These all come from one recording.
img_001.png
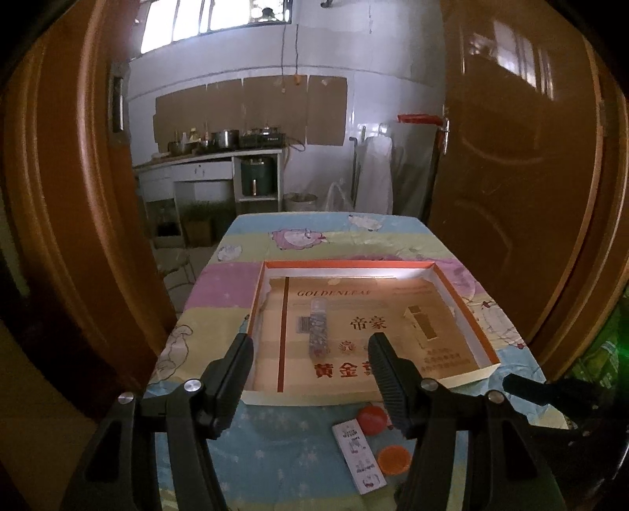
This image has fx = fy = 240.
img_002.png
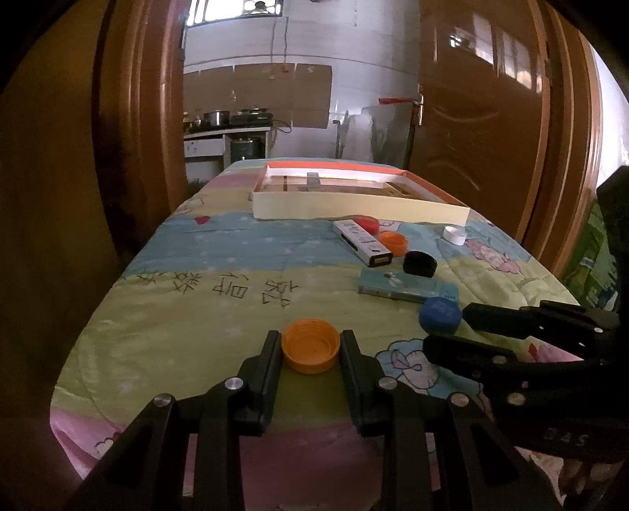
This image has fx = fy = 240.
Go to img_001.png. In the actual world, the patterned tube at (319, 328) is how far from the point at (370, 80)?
223.2 cm
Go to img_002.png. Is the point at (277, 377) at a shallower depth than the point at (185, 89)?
yep
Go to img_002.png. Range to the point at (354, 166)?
45.5 cm
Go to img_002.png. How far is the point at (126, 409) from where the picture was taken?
8.0 cm
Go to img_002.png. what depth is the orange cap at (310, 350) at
11.6 cm
